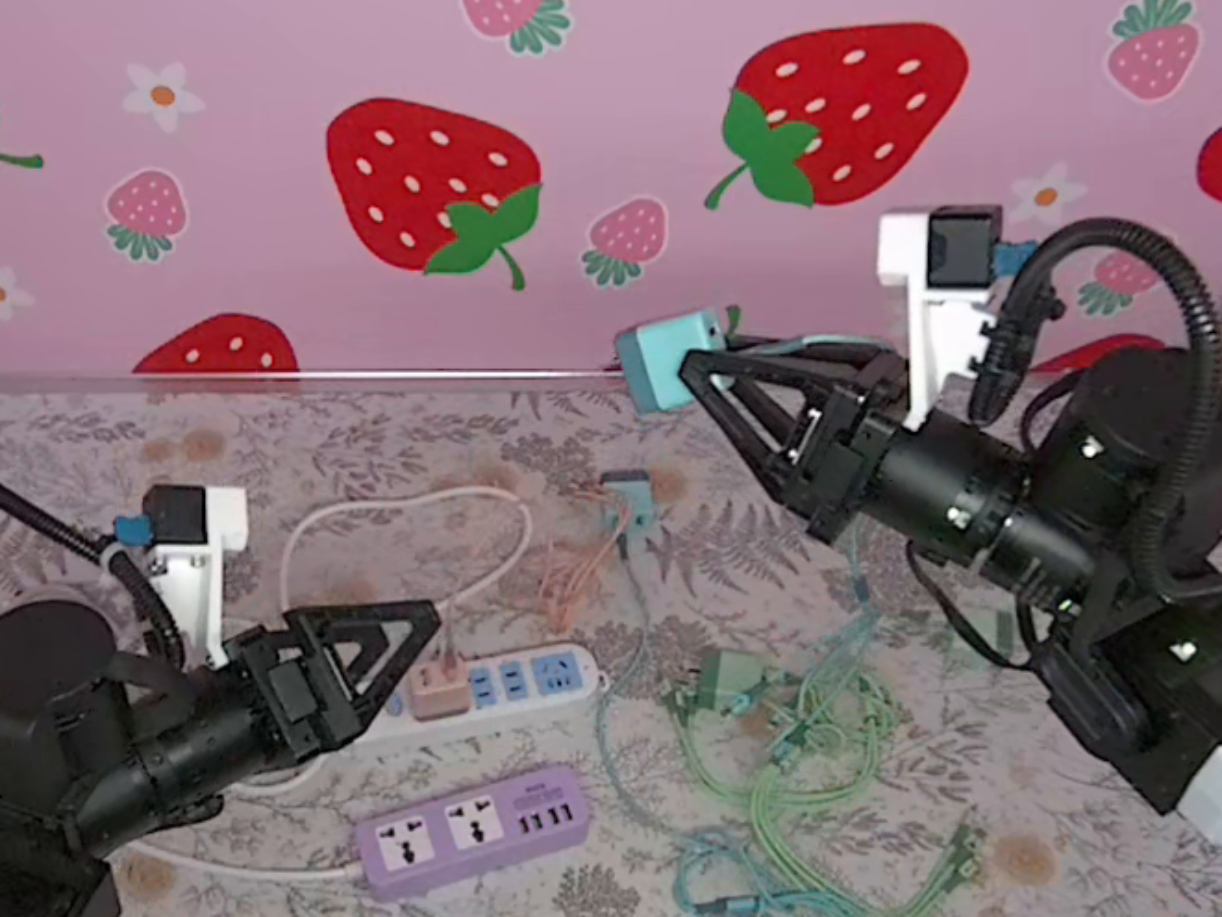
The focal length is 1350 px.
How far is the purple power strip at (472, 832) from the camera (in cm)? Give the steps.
Actual size ≈ 16.6 cm
Edge pixels: (356, 864), (589, 801)
Apparent size = √((589 − 356)² + (864 − 801)²) = 241 px
Depth = focal length × actual size ÷ apparent size = 1350 × 16.6 ÷ 241 = 93.0 cm
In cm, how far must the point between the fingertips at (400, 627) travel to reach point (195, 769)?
13.6
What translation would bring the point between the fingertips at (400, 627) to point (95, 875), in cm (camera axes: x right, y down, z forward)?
-11.7, 9.1, -14.0
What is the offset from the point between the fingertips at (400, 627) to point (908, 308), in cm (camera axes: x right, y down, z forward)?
22.2, -14.5, -13.5
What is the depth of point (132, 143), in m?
1.086
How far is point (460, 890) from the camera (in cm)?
93.1
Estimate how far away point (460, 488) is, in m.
1.167
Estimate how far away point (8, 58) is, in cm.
102.7
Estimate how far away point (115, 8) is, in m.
0.999
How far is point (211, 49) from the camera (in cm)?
103.0
